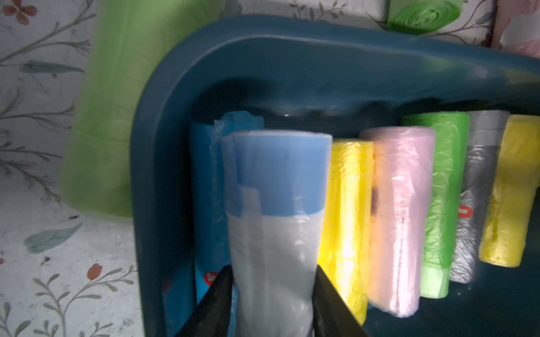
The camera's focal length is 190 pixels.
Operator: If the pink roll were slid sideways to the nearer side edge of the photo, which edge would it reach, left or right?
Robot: right
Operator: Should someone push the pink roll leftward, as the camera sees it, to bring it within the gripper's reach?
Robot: yes
